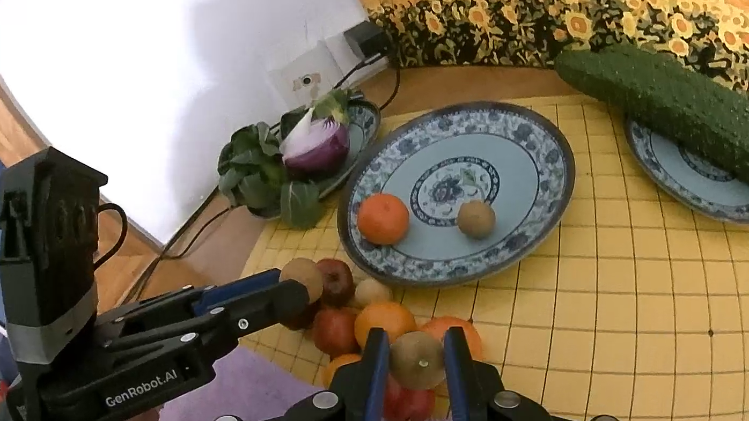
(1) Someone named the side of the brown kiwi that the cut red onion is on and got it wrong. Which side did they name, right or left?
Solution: right
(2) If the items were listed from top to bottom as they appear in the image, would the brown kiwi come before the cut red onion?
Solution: no
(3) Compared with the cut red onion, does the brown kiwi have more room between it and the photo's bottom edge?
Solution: no
